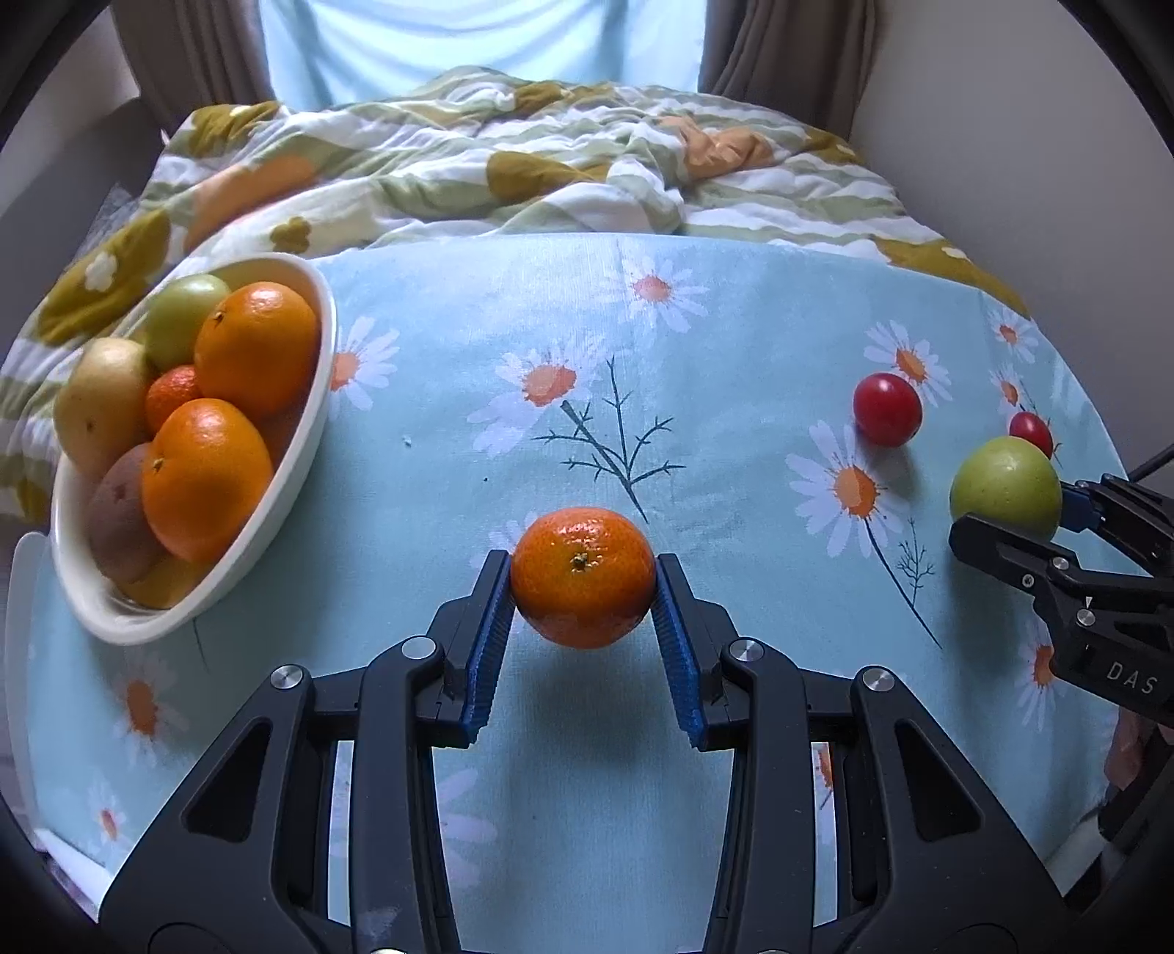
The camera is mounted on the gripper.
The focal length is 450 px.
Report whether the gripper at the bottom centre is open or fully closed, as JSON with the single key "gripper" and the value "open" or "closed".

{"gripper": "open"}

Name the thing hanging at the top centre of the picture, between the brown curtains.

A light blue cloth covering

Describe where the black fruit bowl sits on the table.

The fruit bowl is white, not black, and it sits on the left side of the table.

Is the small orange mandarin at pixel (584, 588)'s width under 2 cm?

nope

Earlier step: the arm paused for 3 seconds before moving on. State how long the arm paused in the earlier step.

The arm paused for 3 seconds.

